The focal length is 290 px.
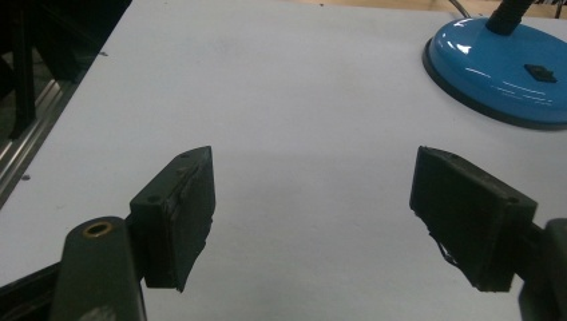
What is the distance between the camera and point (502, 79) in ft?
0.729

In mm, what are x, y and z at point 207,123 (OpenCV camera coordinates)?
(-51, -25, 197)

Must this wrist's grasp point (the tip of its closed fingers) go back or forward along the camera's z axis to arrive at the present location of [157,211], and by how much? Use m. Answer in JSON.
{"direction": "back", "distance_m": 0.047}

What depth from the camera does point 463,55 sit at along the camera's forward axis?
0.241 m

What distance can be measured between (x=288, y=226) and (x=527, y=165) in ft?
0.575

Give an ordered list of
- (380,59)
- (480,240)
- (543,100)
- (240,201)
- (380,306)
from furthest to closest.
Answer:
(380,59) → (543,100) → (240,201) → (380,306) → (480,240)

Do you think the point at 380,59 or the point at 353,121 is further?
the point at 380,59

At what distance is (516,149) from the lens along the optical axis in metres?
0.209

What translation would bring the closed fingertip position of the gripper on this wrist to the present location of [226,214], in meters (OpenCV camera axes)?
(-0.040, 0.027, 0.043)

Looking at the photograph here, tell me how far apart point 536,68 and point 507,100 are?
0.145ft

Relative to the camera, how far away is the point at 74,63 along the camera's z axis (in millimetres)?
1201

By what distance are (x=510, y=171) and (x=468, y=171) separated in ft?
0.505

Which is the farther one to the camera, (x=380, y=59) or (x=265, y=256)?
(x=380, y=59)

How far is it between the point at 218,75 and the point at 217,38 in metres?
0.059

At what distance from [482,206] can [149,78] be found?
228 mm

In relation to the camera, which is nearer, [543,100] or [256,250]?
[256,250]

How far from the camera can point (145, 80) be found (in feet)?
0.721

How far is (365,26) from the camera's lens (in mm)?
312

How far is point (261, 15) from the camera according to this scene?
30.6 centimetres

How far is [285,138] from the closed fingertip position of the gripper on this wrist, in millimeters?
85

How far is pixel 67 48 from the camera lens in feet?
3.770

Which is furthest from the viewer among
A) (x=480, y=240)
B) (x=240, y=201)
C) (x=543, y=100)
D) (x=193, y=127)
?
(x=543, y=100)

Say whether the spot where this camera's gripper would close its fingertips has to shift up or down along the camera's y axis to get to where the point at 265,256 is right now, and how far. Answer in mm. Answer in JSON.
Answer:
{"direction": "down", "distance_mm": 45}

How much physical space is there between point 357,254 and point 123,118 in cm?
17.0

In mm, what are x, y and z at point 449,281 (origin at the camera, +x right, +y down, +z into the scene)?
(82, 60, 143)

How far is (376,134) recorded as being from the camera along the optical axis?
8.06 inches

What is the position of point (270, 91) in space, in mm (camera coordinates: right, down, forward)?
(-10, -53, 225)
